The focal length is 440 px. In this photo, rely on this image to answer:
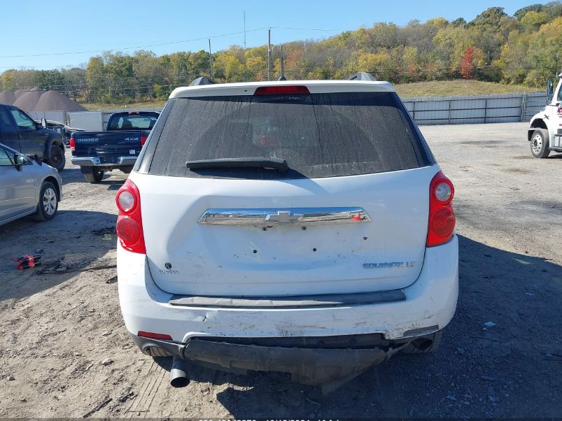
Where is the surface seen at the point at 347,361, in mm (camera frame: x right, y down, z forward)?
(347, 789, 2279)

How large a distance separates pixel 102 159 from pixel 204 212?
30.9ft

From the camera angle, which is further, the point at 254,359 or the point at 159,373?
the point at 159,373

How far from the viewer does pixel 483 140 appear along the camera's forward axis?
21597 millimetres

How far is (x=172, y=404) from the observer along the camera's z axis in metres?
2.77

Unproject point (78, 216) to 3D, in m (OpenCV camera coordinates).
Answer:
(-3.77, 0.11, 8.09)

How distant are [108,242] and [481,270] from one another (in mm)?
4935

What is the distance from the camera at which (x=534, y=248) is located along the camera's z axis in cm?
566

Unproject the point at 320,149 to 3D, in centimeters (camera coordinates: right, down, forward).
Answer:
(23, -35, 248)

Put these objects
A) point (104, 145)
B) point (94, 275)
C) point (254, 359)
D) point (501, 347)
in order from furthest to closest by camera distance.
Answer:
1. point (104, 145)
2. point (94, 275)
3. point (501, 347)
4. point (254, 359)

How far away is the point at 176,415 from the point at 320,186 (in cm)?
166

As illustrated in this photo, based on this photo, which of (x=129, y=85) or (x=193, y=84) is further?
(x=129, y=85)

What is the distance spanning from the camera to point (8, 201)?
6.56 m

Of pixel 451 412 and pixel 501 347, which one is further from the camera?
pixel 501 347

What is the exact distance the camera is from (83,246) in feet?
20.1

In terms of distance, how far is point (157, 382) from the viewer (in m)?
3.00

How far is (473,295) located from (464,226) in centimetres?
262

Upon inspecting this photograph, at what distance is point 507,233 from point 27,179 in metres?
7.48

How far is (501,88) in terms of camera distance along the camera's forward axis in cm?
6160

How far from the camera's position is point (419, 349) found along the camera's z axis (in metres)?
2.63

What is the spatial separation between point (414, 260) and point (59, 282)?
4.05 metres

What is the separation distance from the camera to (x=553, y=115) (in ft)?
44.8

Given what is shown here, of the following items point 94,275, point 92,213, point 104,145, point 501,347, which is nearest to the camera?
point 501,347
